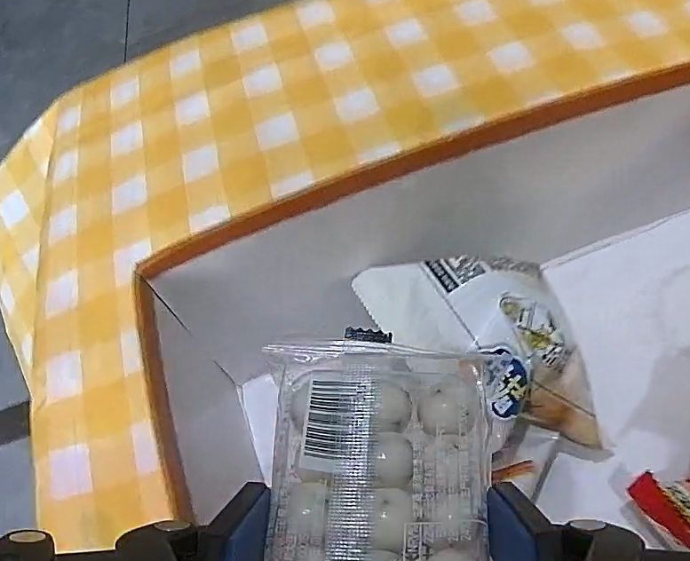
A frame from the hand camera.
- pixel x=162, y=27 observed depth: 1326 mm
- measured depth of pixel x=200, y=400: 260 mm
- farther from camera (pixel x=206, y=59 vs pixel x=122, y=209): pixel x=206, y=59
- pixel x=96, y=402 distance from viewpoint: 350 mm
- extra camera distance pixel x=161, y=120 compared to pixel x=463, y=135: 232 mm
- distance between pixel x=96, y=402 and pixel x=162, y=27: 1181 mm
